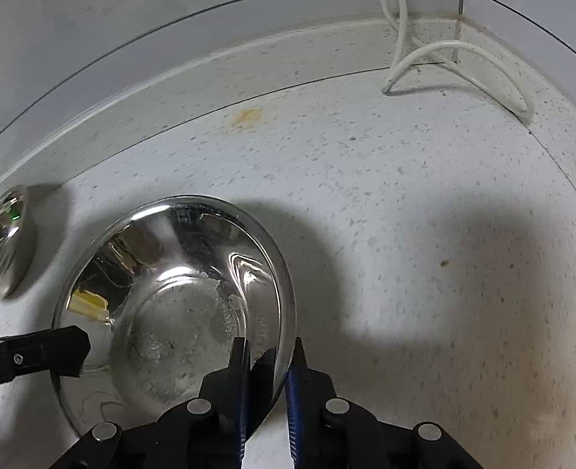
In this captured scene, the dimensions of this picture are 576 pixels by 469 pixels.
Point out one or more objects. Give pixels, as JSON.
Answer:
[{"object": "white cable", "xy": [449, 63]}]

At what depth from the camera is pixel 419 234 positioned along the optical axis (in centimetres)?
17.5

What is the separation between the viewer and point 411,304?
5.89 inches

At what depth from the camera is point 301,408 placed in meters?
0.08

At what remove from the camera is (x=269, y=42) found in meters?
0.25

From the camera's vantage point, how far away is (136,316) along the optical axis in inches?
6.04

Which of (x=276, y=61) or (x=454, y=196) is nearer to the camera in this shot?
(x=454, y=196)

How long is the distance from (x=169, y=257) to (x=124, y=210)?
0.341 ft

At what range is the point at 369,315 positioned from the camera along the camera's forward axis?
15.1 cm

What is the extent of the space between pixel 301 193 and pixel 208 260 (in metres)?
0.08

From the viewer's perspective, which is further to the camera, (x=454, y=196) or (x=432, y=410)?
(x=454, y=196)

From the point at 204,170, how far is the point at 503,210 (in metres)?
0.22

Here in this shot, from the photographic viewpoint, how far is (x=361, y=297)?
0.520ft

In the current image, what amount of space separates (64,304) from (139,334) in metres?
0.05

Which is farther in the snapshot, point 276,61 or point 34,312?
point 276,61

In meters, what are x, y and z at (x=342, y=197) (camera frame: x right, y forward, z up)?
(0.036, 0.201, 0.025)

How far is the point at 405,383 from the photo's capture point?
126 mm

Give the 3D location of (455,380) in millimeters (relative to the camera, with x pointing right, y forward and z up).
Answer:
(84, 121, -67)
